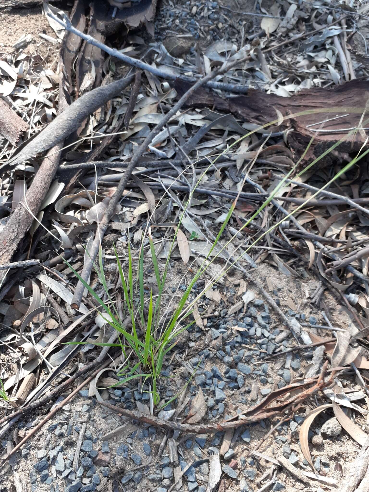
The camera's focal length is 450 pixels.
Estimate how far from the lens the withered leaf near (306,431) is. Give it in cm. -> 59.2cm
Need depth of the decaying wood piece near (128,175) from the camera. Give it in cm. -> 76.3cm
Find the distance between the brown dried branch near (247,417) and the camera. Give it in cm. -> 59.7cm
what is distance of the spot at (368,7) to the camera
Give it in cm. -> 97.6cm
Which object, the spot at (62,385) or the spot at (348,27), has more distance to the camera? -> The spot at (348,27)
